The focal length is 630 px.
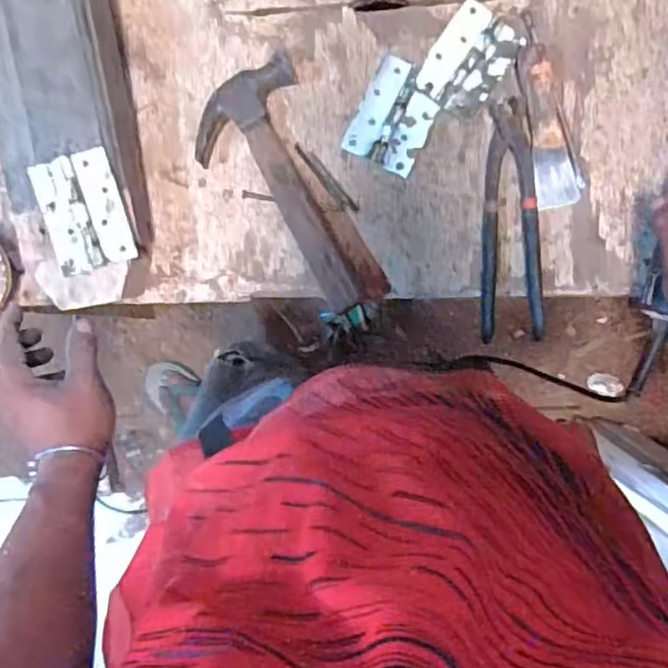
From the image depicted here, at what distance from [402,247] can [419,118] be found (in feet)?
0.40

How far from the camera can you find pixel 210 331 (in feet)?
4.29

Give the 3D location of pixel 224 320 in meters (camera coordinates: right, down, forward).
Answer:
(-0.222, -0.030, 1.300)

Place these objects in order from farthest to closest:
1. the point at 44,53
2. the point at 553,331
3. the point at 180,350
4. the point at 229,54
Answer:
the point at 180,350, the point at 553,331, the point at 229,54, the point at 44,53

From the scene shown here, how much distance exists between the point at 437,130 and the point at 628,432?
2.743 feet

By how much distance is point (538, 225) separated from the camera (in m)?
0.57

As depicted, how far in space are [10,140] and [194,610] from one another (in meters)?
0.47

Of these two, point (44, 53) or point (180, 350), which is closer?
point (44, 53)

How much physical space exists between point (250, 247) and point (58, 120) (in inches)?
7.72

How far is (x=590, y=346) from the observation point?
3.721ft

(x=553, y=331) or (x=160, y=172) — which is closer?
(x=160, y=172)

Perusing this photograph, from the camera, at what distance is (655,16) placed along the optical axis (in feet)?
1.84

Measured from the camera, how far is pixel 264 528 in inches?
12.63

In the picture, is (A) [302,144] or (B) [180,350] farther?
(B) [180,350]

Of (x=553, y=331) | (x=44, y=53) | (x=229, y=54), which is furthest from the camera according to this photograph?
(x=553, y=331)

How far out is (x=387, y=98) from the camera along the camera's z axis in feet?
1.92

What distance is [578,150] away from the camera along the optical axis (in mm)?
573

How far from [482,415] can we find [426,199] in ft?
0.87

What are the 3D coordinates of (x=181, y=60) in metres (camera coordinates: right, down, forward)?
(-0.146, -0.265, 0.613)

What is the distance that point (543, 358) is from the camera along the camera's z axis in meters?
1.18

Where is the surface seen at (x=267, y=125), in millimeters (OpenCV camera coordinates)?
(-61, -196, 592)

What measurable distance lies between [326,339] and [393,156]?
67.0cm

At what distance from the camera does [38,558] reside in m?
0.45
